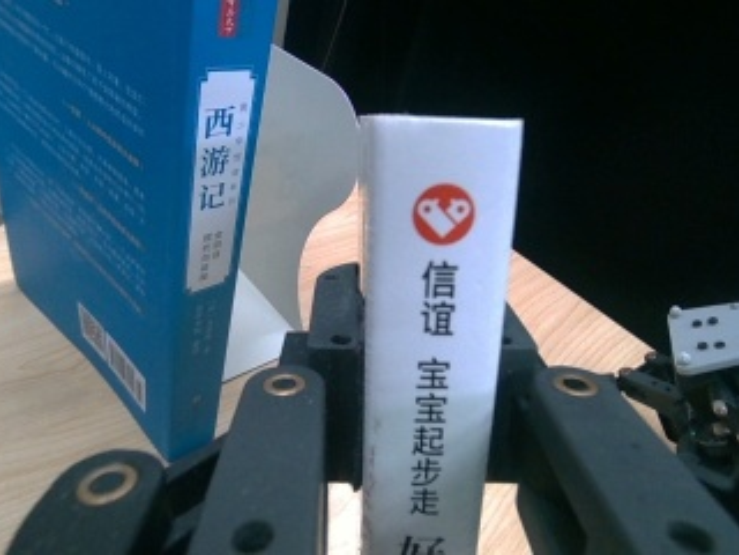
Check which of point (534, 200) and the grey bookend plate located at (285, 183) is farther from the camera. I think point (534, 200).
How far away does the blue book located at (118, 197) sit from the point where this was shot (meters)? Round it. Its depth is about 0.19 m.
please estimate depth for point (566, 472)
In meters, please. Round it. Approximately 0.06 m.
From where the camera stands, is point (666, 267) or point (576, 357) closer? Point (576, 357) is closer to the camera.
